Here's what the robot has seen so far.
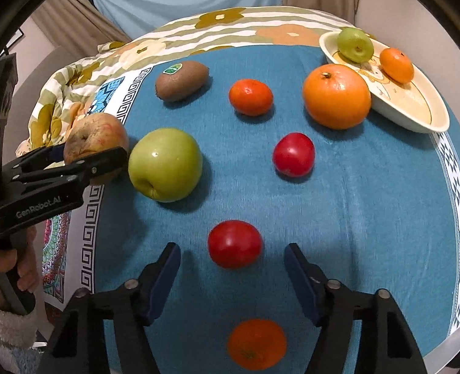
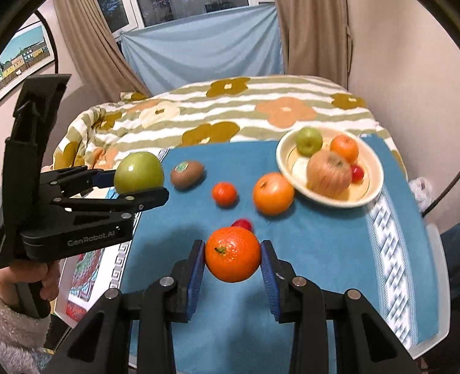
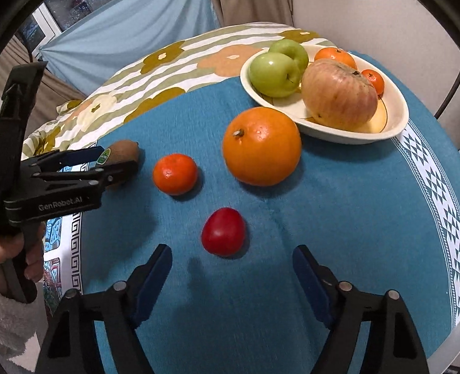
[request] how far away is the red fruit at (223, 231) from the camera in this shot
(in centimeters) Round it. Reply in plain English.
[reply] Looking through the camera, the red fruit at (223, 231) is about 12cm away.
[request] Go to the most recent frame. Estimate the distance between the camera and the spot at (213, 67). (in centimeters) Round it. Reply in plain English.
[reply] The estimated depth of the spot at (213, 67) from the camera is 62cm.
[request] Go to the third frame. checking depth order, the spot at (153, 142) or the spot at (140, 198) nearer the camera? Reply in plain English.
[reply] Between the spot at (153, 142) and the spot at (140, 198), the one more in the foreground is the spot at (140, 198).
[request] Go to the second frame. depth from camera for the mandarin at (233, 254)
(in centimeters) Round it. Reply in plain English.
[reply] From the lens, the mandarin at (233, 254) is about 10cm away.
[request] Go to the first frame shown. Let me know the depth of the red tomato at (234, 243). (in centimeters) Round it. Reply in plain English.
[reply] Seen from the camera, the red tomato at (234, 243) lies at a depth of 10cm.
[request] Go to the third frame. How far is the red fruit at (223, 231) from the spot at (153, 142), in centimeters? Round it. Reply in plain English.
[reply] The 3D distance between the red fruit at (223, 231) and the spot at (153, 142) comes to 16cm.
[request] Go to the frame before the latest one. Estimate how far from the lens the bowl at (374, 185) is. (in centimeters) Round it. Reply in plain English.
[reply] Measured from the camera, the bowl at (374, 185) is 25cm away.
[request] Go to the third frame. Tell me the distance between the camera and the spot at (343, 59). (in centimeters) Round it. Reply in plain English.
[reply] The range from the camera to the spot at (343, 59) is 16cm.
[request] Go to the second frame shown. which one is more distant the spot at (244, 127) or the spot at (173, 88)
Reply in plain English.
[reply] Between the spot at (244, 127) and the spot at (173, 88), the object deeper in the scene is the spot at (173, 88).
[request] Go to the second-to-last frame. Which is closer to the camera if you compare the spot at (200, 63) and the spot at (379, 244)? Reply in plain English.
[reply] Of the two, the spot at (200, 63) and the spot at (379, 244), the one nearest the camera is the spot at (379, 244).
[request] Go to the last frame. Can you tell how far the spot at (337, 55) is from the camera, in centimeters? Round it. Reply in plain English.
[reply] The z-distance from the camera to the spot at (337, 55) is 16cm.
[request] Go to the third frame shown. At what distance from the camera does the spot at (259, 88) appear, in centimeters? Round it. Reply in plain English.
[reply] The depth at the spot at (259, 88) is 17cm.
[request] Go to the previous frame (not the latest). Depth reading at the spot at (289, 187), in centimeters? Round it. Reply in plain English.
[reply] From where the picture was taken, the spot at (289, 187) is about 24cm away.
